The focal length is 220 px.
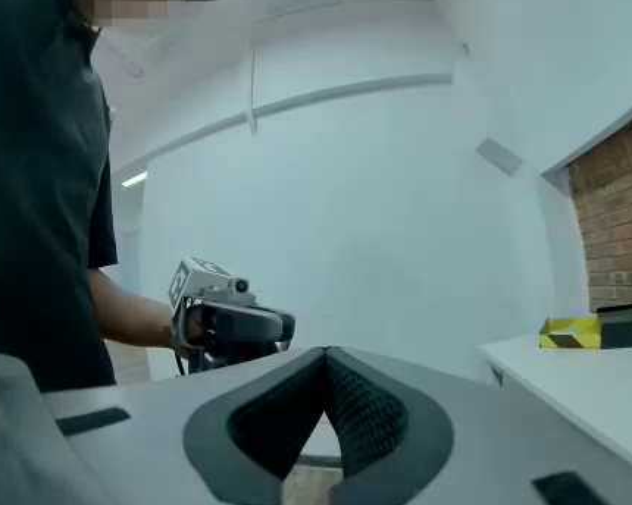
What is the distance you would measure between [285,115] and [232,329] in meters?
1.415

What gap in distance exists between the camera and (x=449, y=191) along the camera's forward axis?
0.968 metres

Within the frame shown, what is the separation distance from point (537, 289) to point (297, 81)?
1814 millimetres

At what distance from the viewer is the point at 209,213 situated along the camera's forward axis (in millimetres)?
1329

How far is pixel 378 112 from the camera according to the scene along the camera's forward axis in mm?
1099

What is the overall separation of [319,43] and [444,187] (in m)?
1.328

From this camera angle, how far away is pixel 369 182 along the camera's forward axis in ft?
3.533

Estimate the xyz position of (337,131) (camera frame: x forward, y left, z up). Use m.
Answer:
(1.151, -0.114, 0.688)

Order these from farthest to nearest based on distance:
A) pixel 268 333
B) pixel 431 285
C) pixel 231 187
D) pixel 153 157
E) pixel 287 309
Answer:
pixel 153 157, pixel 231 187, pixel 287 309, pixel 431 285, pixel 268 333

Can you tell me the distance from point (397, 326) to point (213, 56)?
2.521 metres

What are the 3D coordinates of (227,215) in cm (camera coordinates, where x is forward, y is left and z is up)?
(128.9, 53.9, 22.3)

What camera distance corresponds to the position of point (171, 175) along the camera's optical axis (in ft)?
4.873

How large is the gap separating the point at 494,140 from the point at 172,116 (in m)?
2.264

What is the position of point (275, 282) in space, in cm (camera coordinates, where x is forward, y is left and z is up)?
(116.5, 21.5, -16.0)

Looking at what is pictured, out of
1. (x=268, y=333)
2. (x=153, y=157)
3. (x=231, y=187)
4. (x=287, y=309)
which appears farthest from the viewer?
(x=153, y=157)

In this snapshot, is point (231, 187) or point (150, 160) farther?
point (150, 160)

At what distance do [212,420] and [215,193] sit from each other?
58.38 inches

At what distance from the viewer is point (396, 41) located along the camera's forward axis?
41.27 inches

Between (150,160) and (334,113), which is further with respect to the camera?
(150,160)

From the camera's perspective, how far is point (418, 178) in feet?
3.327

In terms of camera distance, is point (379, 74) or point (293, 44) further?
point (293, 44)

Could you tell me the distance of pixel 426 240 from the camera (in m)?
0.978

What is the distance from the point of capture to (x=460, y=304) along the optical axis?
0.905m
